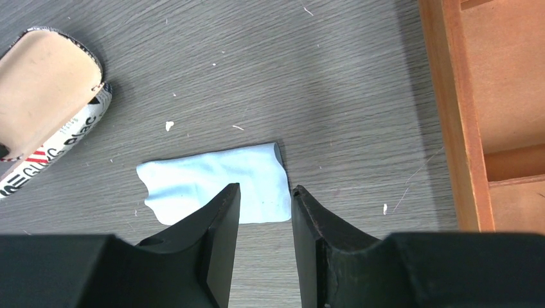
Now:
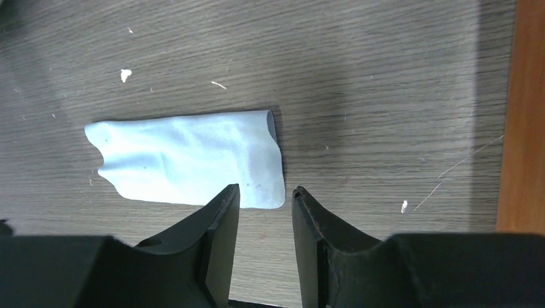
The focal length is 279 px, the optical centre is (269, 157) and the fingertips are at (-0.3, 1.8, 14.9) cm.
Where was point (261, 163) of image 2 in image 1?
[272, 184]
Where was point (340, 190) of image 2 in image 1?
[334, 201]
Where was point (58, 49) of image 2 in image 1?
[121, 111]
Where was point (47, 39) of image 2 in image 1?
[114, 104]
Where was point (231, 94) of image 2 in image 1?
[247, 133]
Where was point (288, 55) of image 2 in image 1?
[286, 103]
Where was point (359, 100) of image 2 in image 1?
[339, 130]
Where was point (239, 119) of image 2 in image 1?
[254, 150]
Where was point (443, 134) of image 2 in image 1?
[402, 149]
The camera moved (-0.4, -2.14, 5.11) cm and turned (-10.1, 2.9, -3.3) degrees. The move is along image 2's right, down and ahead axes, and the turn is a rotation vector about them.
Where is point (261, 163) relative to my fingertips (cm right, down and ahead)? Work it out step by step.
In image 1: (272, 184)
Lens distortion: small
With the camera's turn undone = (272, 184) rotated by (10.1, -2.9, 3.3) degrees = (258, 134)
Parallax in y = 134 - 163 = -29 px
Pixels from centre = 134 - 157 = -23 px
Depth = (focal length * move down - pixels from centre * move ahead) / parallax = (279 * (-2.14) - (-23) * 5.11) / (-29) = (-597.06 - (-117.53)) / (-29) = -479.53 / (-29) = 16.5 cm
Right of the camera = (x - centre x) * depth / focal length = (261 - 269) * 16.5 / 279 = -0.5 cm
Down from the camera = (y - centre y) * depth / focal length = (163 - 157) * 16.5 / 279 = 0.4 cm
Offset = (right, down, depth) - fingertips = (-0.5, 0.4, 16.5) - (-0.3, 1.8, 14.9) = (-0.2, -1.4, 1.6) cm
Between the fingers? no
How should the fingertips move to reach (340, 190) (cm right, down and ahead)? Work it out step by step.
In image 1: (334, 201)
Lens distortion: small
With the camera's turn undone = (334, 201) rotated by (10.1, -2.9, 3.3) degrees = (317, 154)
Parallax in y = 154 - 190 = -36 px
Pixels from centre = 154 - 157 = -3 px
Depth = (focal length * move down - pixels from centre * move ahead) / parallax = (279 * (-2.14) - (-3) * 5.11) / (-36) = (-597.06 - (-15.33)) / (-36) = -581.73 / (-36) = 16.2 cm
Right of the camera = (x - centre x) * depth / focal length = (340 - 269) * 16.2 / 279 = 4.1 cm
Down from the camera = (y - centre y) * depth / focal length = (190 - 157) * 16.2 / 279 = 1.9 cm
Offset = (right, down, depth) - fingertips = (4.1, 1.9, 16.2) - (-0.3, 1.8, 14.9) = (4.4, 0.1, 1.3) cm
Between the fingers? maybe
